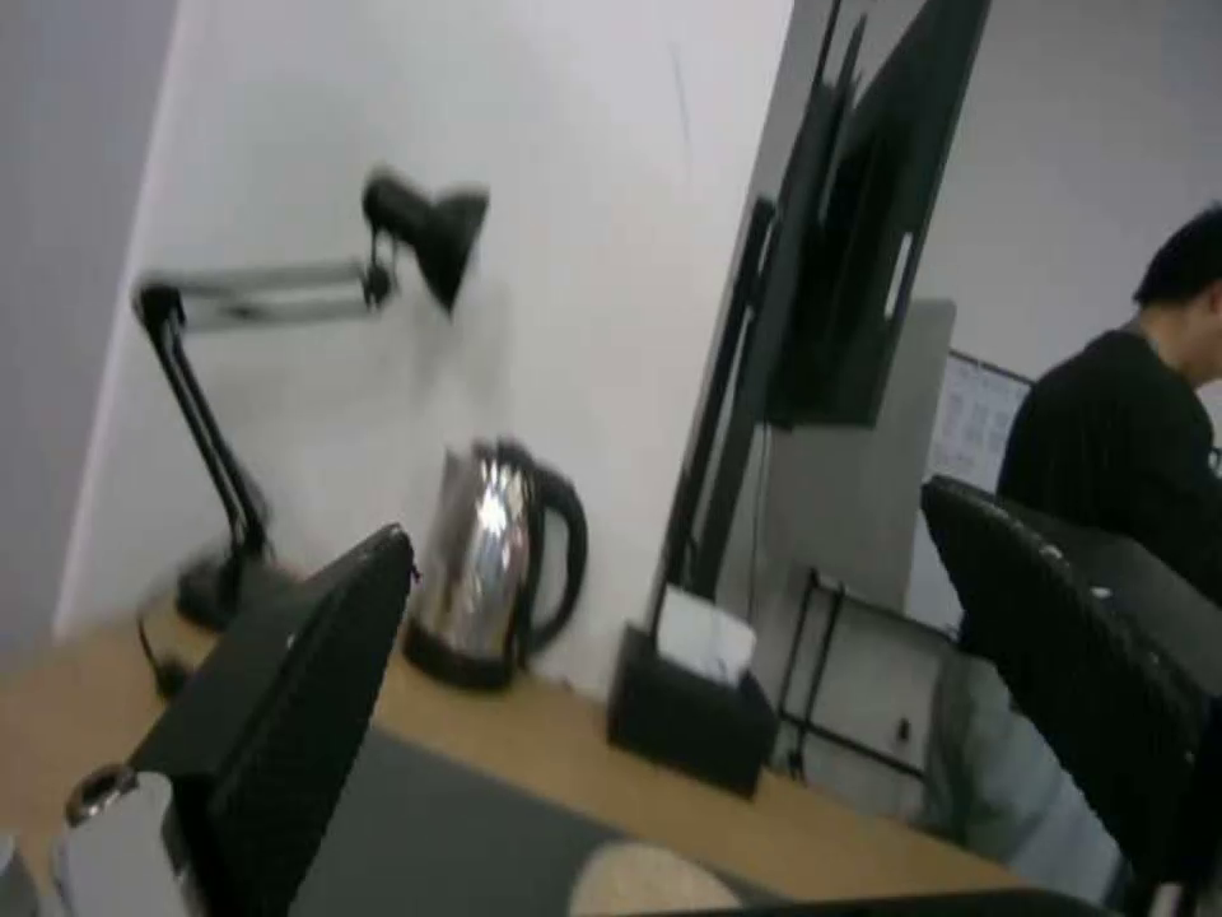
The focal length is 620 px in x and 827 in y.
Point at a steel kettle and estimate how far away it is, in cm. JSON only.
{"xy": [472, 625], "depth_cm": 76.0}
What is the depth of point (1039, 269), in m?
2.760
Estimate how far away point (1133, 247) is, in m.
2.725
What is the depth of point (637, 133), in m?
0.845
